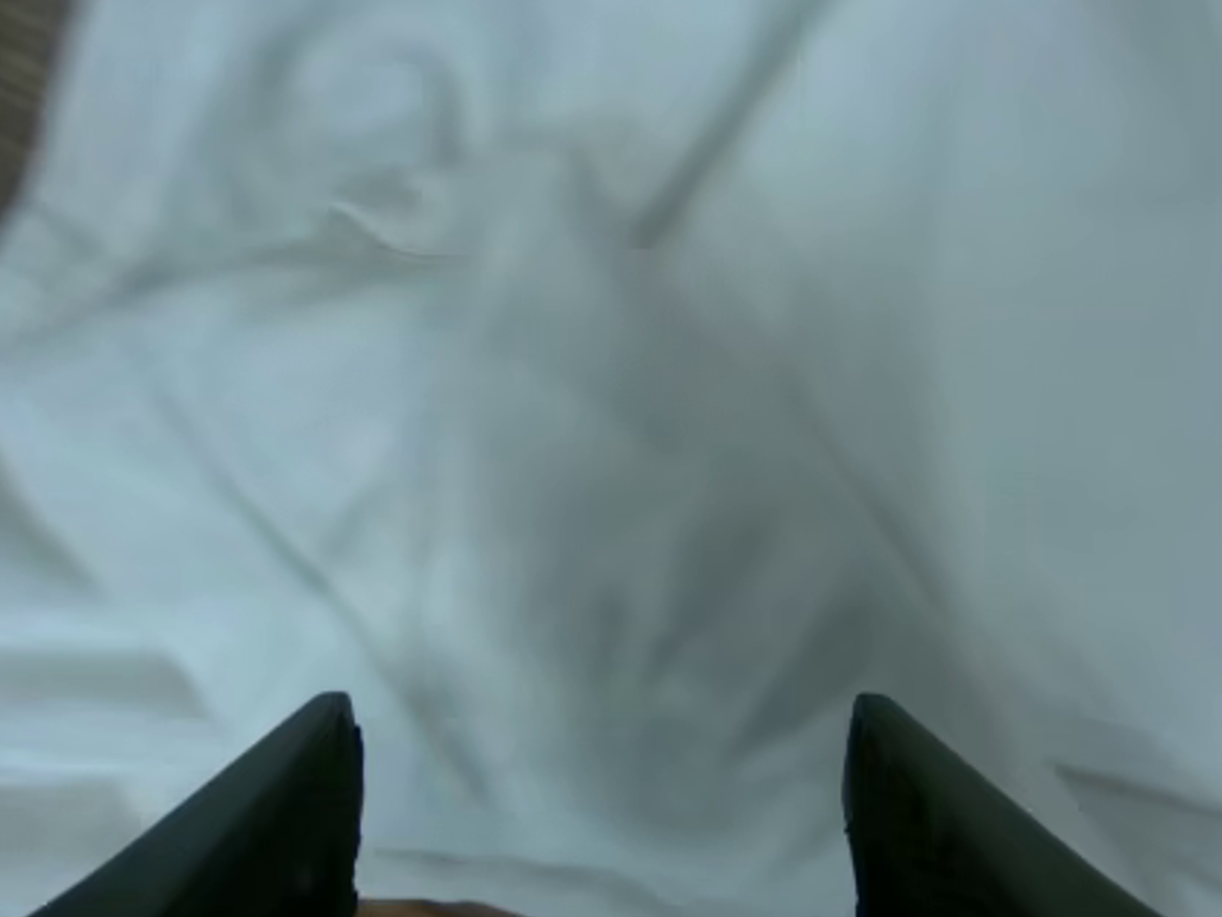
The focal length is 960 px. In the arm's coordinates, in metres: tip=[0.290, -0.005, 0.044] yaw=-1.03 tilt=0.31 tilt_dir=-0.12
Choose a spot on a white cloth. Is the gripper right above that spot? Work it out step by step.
White cloth: at (716, 300)
Spot straight below the gripper: (533, 539)
Gap right in the picture ≈ 0.028 m
Gap up in the picture ≈ 0.038 m
Picture right, in the arm's axes = (cos(yaw), sin(yaw)) = (cos(-1.03), sin(-1.03)) = (0.515, -0.857)
Picture up, in the arm's axes = (-sin(yaw), cos(yaw)) = (0.857, 0.515)
Move = gap right * picture right + gap up * picture up = 0.028 * (0.515, -0.857) + 0.038 * (0.857, 0.515) = (0.047, -0.004) m
Target = tip + move = (0.290, -0.005) + (0.047, -0.004) = (0.337, -0.009) m
Length of the move = sqrt(0.047^2 + (-0.004)^2) = 0.047 m
Lined up (within 0.02 m)? 0.047 >= 0.02, so no
